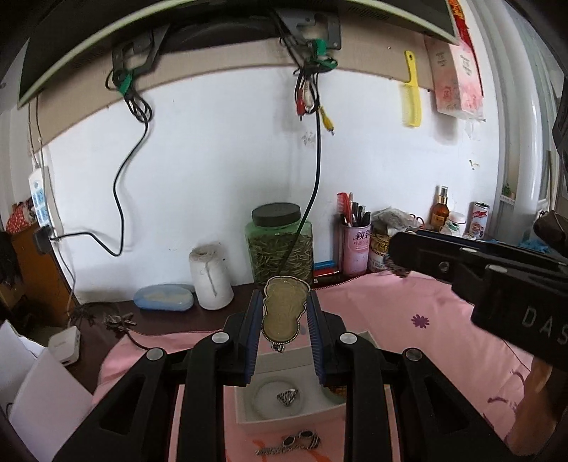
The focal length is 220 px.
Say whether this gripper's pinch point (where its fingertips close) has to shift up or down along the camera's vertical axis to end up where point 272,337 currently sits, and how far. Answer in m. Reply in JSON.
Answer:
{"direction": "down", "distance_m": 0.019}

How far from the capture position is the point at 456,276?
68mm

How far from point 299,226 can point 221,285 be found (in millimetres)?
185

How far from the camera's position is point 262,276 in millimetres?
400

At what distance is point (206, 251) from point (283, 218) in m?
0.159

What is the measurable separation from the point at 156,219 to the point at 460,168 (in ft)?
2.661

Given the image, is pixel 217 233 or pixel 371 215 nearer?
pixel 217 233

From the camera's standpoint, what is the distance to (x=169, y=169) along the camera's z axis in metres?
0.346

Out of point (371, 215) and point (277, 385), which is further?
point (371, 215)

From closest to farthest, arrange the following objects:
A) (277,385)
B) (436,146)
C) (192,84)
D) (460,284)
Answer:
(460,284)
(277,385)
(192,84)
(436,146)

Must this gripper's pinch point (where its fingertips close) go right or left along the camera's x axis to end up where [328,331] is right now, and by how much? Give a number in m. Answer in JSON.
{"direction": "right", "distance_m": 0.019}

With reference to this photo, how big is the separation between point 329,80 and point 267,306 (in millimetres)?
420

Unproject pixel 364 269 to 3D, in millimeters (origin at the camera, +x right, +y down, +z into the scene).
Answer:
(174, 60, 452)

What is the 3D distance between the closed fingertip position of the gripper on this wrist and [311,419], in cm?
16.8

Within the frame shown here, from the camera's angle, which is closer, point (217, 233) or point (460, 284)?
point (460, 284)

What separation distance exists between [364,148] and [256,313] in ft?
1.383

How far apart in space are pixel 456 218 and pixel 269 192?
505 millimetres

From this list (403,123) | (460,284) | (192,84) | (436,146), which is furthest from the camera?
(436,146)

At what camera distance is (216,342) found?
0.245 feet

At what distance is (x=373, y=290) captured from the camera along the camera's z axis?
1.316 feet

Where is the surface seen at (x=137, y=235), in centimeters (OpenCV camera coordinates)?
(-30.5, -1.4, 37.9)

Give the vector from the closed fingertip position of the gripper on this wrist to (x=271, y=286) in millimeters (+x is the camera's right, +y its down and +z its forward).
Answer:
(-8, -7, 4)

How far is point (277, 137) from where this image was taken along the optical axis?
36.6 centimetres

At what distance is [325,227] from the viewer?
0.463 metres

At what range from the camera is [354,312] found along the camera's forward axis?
1.174 ft

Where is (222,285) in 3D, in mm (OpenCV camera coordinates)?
(-118, 82, 396)

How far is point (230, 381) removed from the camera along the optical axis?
6.6 cm
